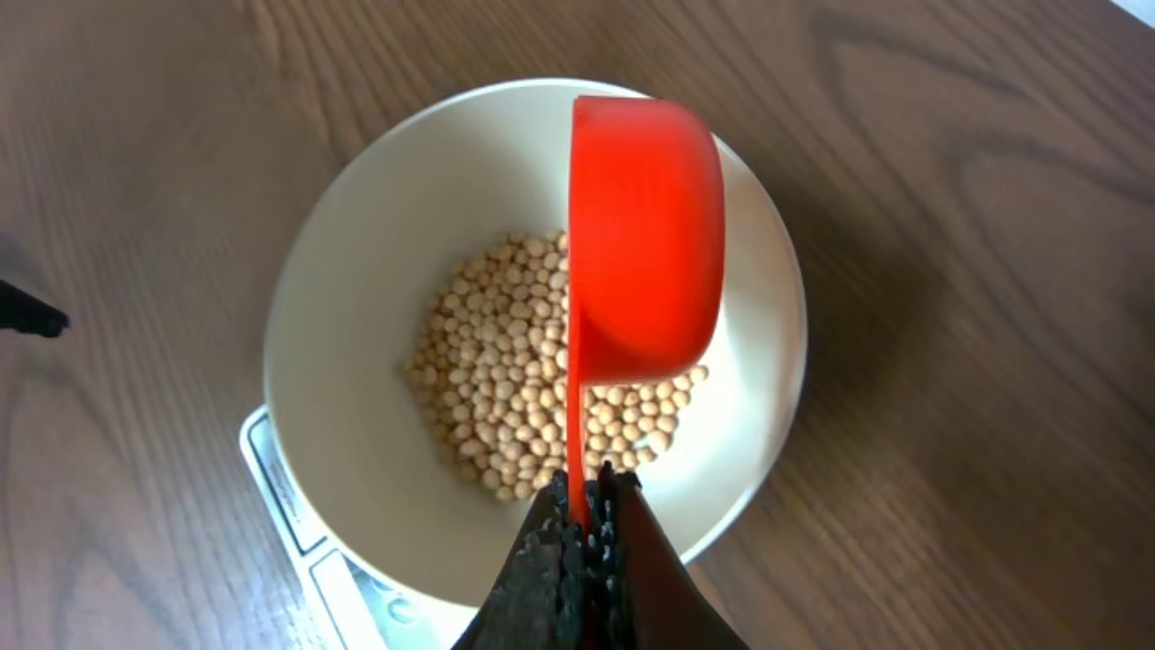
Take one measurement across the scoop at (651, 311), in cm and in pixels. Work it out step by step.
True span ≈ 2.7 cm
Edges: (571, 311), (718, 312)
Span in the image = √((718 − 571)² + (312 − 311)²) = 147 px
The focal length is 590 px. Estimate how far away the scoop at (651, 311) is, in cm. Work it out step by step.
Distance from the camera = focal length × true span / span in the image = 590 × 2.7 / 147 = 10.8 cm
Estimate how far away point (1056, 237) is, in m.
0.25
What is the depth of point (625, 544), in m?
0.07
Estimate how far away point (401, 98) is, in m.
0.34
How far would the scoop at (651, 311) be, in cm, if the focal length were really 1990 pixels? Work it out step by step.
Distance from the camera = focal length × true span / span in the image = 1990 × 2.7 / 147 = 36.6 cm
